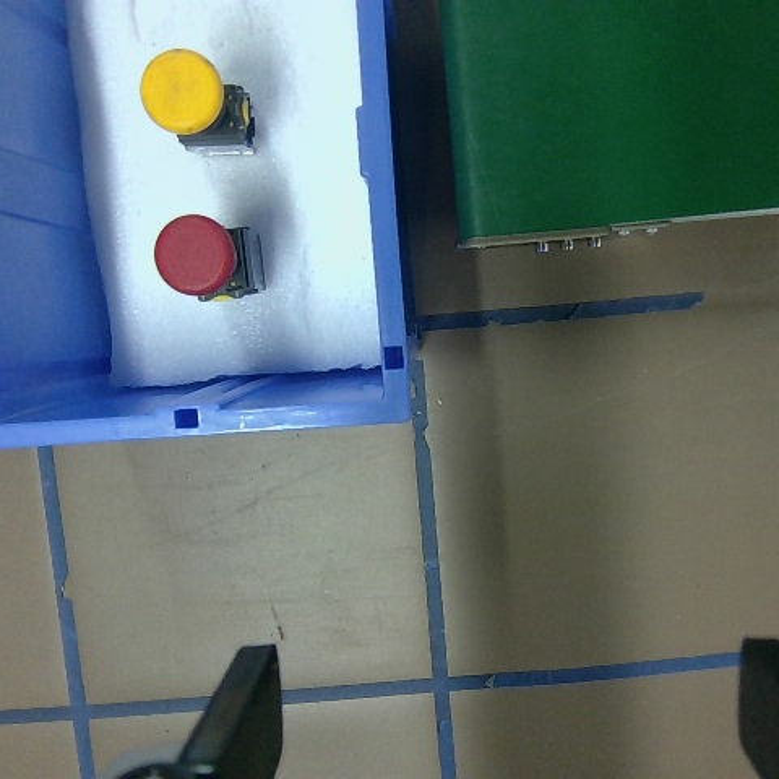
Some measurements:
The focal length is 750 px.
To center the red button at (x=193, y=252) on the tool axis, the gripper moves 13.5 cm to the left and 10.1 cm up.
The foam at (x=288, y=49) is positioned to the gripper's left.
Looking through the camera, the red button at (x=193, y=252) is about 36.0 cm away.
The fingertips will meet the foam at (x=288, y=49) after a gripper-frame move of 10.4 cm to the left, 22.0 cm up and 29.2 cm forward.
